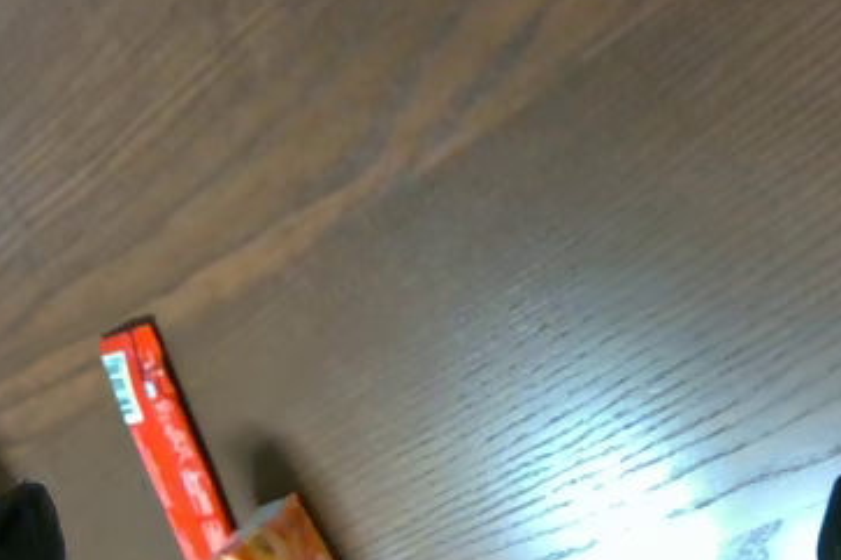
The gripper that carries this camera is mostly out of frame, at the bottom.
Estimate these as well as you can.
For alignment with the red packet at x=152, y=405, the direction of travel is left.
The scene depth at the red packet at x=152, y=405 is thirty-four centimetres.
